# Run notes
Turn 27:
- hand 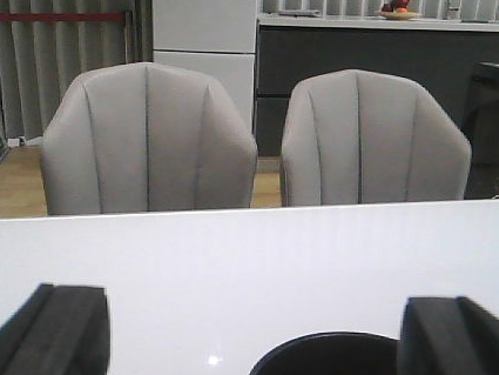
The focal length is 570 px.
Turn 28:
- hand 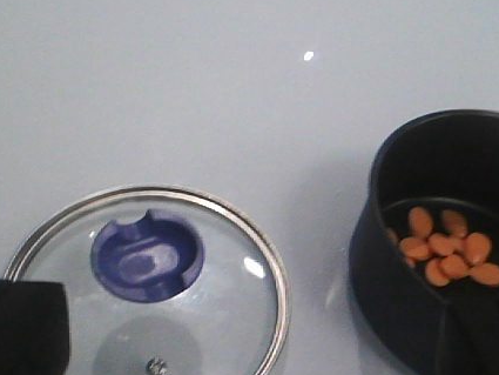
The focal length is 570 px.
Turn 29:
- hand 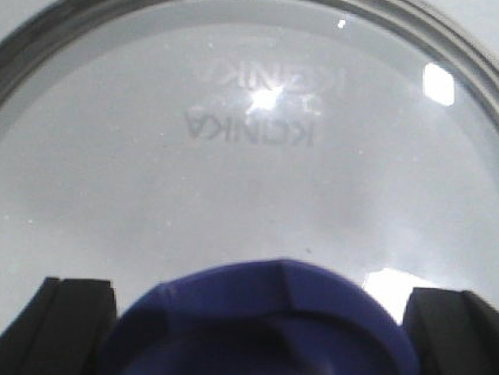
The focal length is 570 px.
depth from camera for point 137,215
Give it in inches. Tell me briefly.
Depth: 6.1 in.
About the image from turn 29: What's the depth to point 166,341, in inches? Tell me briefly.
The depth is 3.7 in.
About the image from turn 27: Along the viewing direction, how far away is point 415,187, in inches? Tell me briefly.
That's 56.0 in.
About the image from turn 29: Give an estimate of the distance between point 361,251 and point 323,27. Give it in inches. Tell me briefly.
Roughly 2.4 in.
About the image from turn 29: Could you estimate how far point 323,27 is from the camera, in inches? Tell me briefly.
5.7 in, roughly.
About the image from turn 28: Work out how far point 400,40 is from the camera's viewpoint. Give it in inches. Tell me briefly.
Point 400,40 sits about 22.4 in away.
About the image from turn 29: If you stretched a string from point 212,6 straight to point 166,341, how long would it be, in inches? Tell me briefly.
They're about 3.4 in apart.
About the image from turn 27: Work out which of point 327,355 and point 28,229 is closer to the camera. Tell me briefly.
Looks like point 327,355.
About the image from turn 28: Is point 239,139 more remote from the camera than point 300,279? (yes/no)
yes
